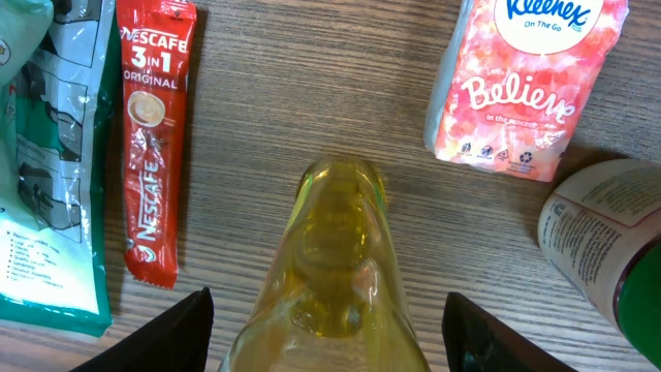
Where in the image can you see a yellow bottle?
(337, 237)

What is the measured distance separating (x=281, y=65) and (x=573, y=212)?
0.149m

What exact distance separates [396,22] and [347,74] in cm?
3.1

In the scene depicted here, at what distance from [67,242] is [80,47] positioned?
10.6 cm

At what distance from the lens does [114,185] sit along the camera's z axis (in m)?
0.187

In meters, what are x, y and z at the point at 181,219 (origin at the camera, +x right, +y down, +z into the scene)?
(-0.084, 0.020, 0.192)

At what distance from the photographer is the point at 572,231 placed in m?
0.145

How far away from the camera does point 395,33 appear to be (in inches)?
5.98

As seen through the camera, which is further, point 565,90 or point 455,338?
point 565,90

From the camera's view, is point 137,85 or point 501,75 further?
point 137,85

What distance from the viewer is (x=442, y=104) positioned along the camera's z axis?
140mm

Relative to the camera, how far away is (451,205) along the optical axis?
0.177 m

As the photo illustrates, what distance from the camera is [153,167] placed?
0.171 meters

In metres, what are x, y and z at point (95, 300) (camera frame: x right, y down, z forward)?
(-0.142, 0.070, 0.203)

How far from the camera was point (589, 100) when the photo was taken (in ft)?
0.510

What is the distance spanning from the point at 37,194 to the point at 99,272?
0.174 ft

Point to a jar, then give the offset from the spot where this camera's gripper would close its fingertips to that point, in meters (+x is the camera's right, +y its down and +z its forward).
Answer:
(604, 243), offset (0.107, -0.013, 0.032)

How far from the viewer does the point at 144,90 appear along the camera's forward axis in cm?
15.7

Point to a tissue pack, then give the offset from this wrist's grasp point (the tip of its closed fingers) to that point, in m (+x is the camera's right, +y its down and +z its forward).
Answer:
(528, 83), offset (0.079, -0.075, 0.035)

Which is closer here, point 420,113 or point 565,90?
point 565,90
